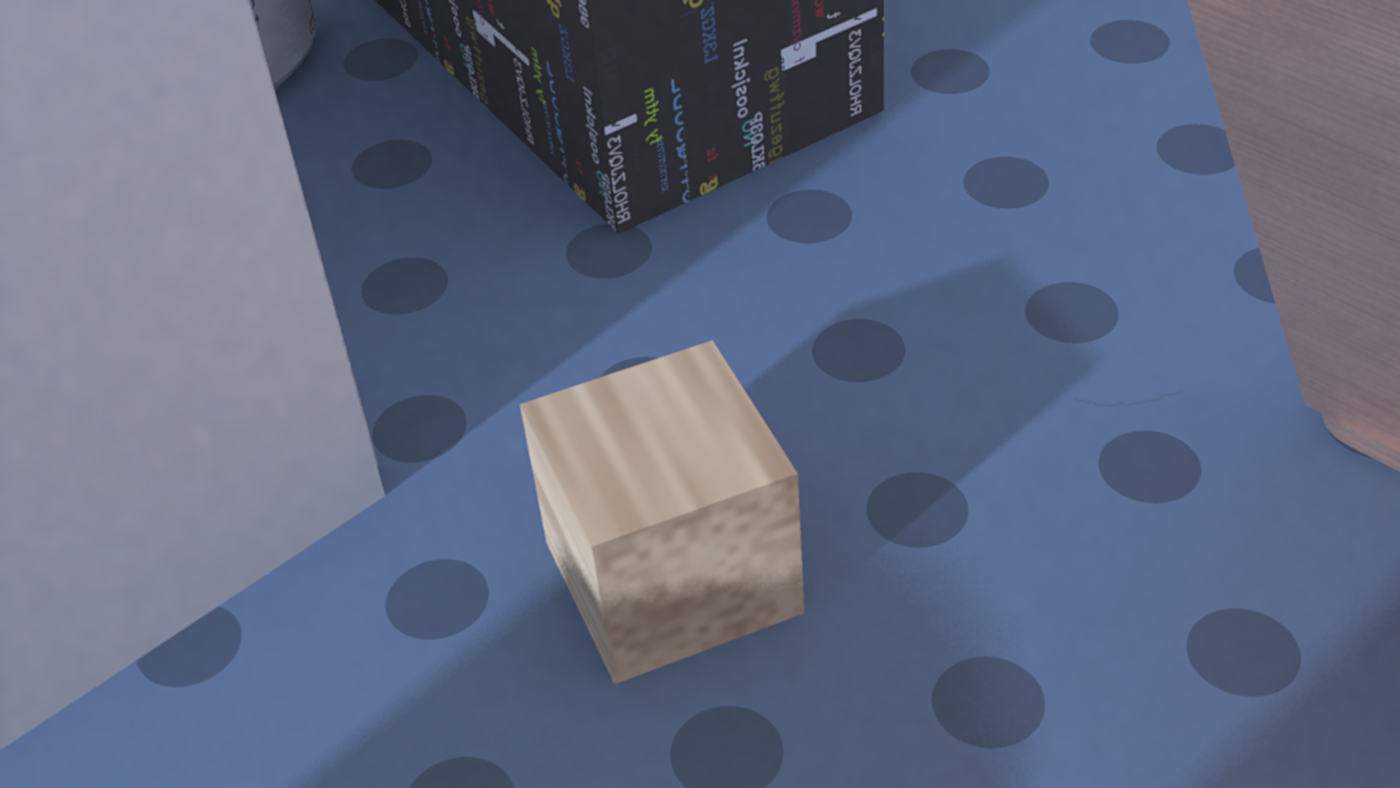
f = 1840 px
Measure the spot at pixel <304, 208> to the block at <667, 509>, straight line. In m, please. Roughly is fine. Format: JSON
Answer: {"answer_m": 0.07}
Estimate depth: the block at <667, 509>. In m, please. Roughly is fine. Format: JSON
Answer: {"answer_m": 0.27}
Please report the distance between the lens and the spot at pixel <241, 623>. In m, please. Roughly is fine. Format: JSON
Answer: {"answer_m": 0.30}
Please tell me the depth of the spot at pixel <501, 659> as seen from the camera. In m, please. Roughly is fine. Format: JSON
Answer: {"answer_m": 0.29}
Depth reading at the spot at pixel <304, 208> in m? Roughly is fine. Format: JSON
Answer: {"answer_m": 0.27}
